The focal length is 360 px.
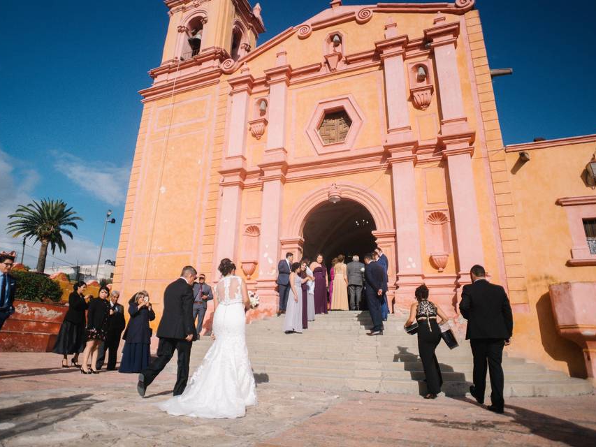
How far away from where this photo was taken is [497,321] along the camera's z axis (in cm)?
439

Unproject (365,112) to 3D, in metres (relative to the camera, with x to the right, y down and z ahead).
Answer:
(2.21, -3.65, 11.81)

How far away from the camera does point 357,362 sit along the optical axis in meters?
6.35

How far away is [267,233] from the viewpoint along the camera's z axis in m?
11.2

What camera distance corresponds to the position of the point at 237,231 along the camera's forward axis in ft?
38.5

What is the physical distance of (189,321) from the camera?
4.40m

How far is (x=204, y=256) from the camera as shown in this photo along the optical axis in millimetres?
11877

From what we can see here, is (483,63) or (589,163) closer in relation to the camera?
(589,163)

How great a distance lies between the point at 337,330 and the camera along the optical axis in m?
8.17

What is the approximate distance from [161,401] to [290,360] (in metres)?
3.19

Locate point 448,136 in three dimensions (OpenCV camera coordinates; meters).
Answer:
(4.16, -2.41, 9.95)

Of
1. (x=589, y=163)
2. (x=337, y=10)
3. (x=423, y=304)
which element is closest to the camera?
(x=423, y=304)

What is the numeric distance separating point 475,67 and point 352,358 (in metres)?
9.36

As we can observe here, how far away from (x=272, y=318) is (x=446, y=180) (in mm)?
6142

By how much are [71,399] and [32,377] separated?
223 cm

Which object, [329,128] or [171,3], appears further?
[171,3]

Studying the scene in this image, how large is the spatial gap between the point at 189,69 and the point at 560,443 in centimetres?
1628

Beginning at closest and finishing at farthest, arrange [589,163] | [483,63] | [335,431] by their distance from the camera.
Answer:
[335,431]
[589,163]
[483,63]

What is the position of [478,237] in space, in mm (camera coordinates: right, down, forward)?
(4550, 344, 9048)

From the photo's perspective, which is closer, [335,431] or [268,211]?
[335,431]

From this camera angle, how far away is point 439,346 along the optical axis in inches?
280

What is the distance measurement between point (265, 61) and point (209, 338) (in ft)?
34.7

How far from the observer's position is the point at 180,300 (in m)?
4.41
